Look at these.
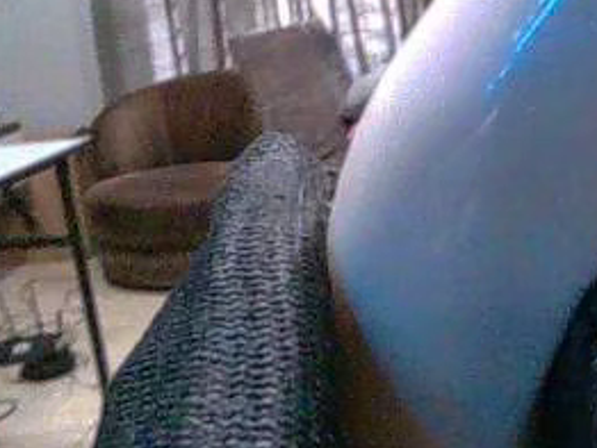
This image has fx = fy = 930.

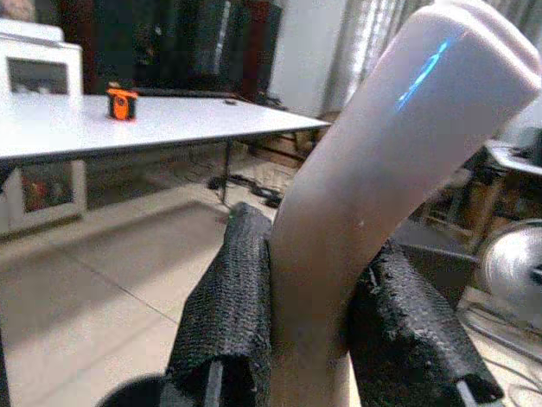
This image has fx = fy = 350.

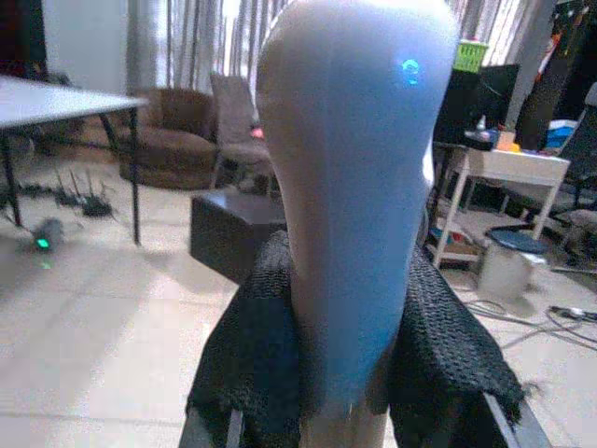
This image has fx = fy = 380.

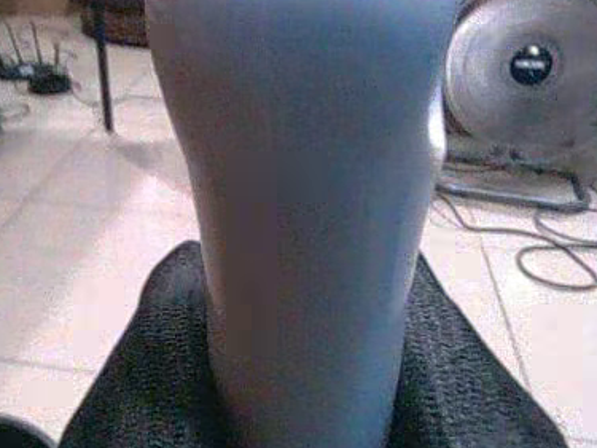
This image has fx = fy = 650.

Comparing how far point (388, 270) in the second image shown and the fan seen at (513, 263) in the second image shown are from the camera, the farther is the fan seen at (513, 263) in the second image shown.
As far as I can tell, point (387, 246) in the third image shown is 2.2 inches from the camera.
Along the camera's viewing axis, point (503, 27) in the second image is 2.5 inches out.
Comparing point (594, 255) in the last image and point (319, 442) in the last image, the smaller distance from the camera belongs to point (319, 442) in the last image.
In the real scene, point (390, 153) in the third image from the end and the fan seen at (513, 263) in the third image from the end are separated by 57.9 inches, point to point.
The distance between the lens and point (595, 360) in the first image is 2.6 inches.
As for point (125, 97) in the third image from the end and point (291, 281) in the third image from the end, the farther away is point (125, 97) in the third image from the end.
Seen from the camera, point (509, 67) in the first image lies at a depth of 2.5 inches.
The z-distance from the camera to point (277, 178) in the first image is 3.4 inches.
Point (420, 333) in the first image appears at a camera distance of 2.8 inches.
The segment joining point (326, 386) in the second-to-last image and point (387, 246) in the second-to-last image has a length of 1.1 inches.
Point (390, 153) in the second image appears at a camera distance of 2.4 inches.
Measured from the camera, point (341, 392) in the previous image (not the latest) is 2.6 inches away.
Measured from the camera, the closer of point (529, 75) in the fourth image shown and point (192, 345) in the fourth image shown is point (192, 345) in the fourth image shown.
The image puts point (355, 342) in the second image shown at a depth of 2.7 inches.
